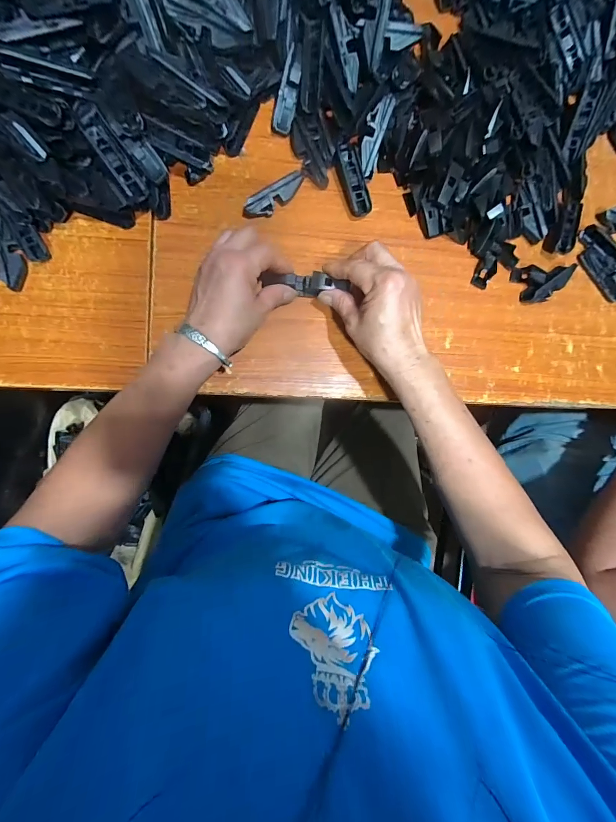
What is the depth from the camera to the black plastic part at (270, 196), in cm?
36.7
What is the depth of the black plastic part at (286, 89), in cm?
35.5
